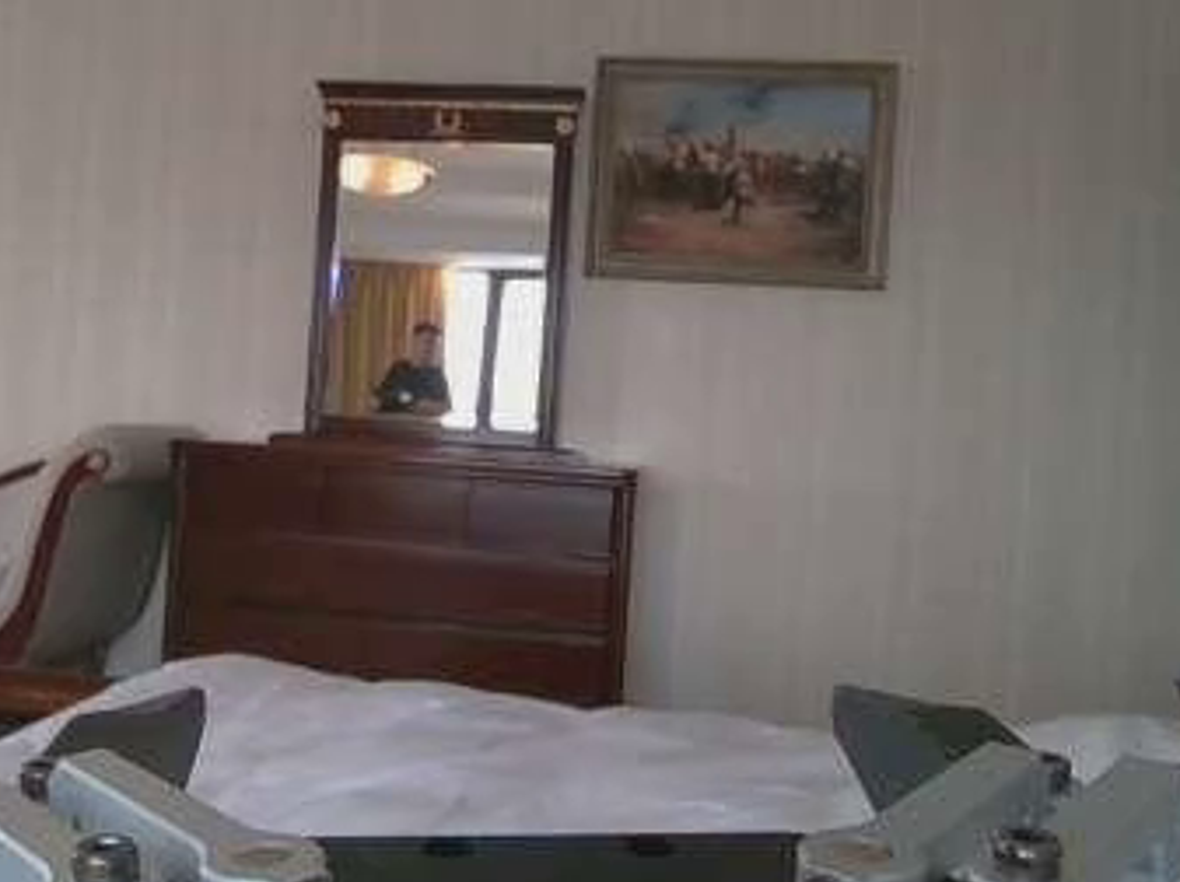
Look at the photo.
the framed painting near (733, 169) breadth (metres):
0.77
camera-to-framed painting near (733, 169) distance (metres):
3.65
